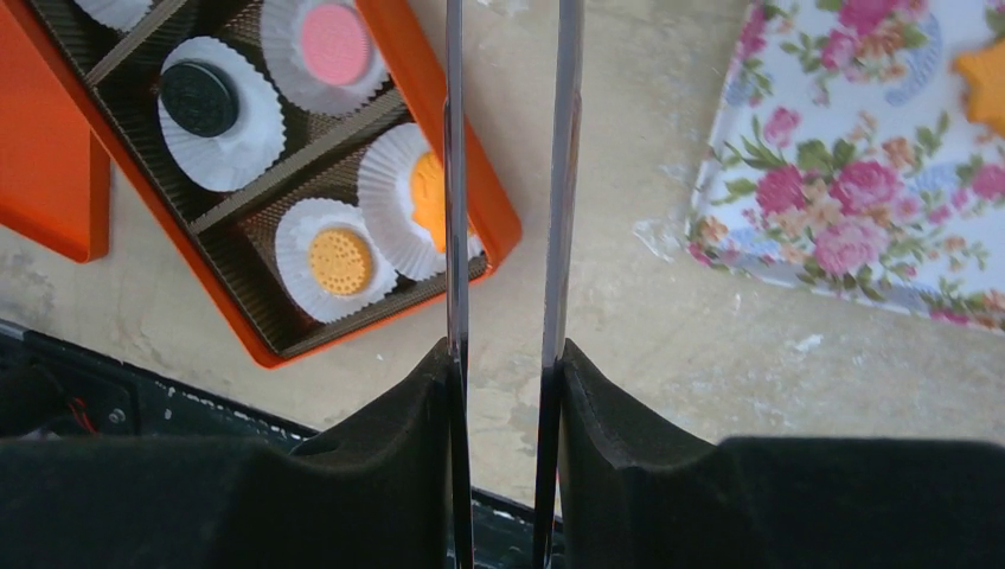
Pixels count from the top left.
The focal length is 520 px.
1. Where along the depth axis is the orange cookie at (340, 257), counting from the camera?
35.3 cm
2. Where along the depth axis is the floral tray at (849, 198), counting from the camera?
27.2 cm
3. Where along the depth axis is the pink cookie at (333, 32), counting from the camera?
29.7 cm
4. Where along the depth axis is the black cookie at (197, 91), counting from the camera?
32.1 cm
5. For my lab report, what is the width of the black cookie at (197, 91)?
4.6 cm
